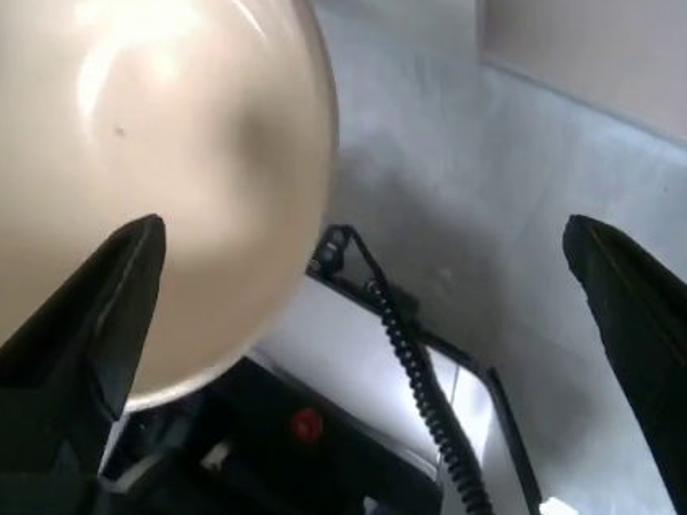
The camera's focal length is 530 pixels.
Q: How much distance separates the camera from the spot at (583, 359)?
Options: 153 centimetres | 99 centimetres | 64 centimetres | 41 centimetres
A: 64 centimetres
Q: depth check: the spot at (540, 57) vs the spot at (557, 345), which is farther
Options: the spot at (540, 57) | the spot at (557, 345)
A: the spot at (557, 345)
Q: Now find how far the spot at (583, 359) is from the spot at (544, 122).
Options: 50 centimetres | 29 centimetres
A: 29 centimetres
Q: Could you tell me how far apart the spot at (551, 423) and the spot at (481, 311) really are?
Options: 16 centimetres | 31 centimetres
A: 16 centimetres
Q: Estimate the distance between the camera and the spot at (551, 423).
Options: 30 centimetres | 65 centimetres
A: 65 centimetres
Q: distance camera the spot at (38, 262)
Options: 17 centimetres | 34 centimetres
A: 17 centimetres
Q: Is distance camera to the spot at (544, 122) smaller than 30 centimetres?
Options: No | Yes
A: No
Q: I need the actual distance from the spot at (38, 262) to the spot at (540, 57), not the on-screen one.
Options: 49 centimetres | 106 centimetres
A: 49 centimetres
